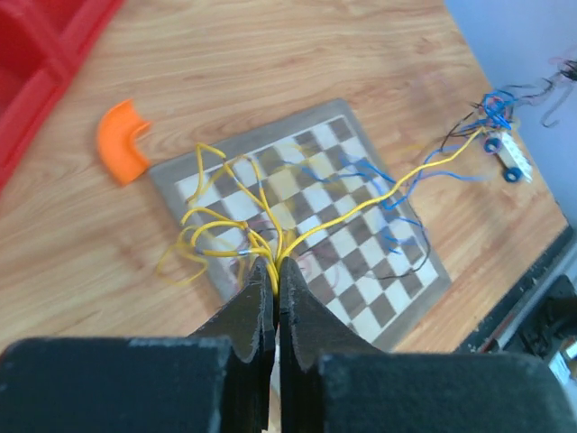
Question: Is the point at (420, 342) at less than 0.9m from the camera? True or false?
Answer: True

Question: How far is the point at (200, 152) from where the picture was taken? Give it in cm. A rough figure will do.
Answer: Close to 39cm.

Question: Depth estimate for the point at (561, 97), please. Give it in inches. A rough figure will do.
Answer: It's 31in away.

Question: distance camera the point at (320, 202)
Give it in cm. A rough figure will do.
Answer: Around 44cm.

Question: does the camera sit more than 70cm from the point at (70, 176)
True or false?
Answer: False

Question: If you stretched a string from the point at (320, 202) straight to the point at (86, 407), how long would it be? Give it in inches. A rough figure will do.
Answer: Approximately 16in.

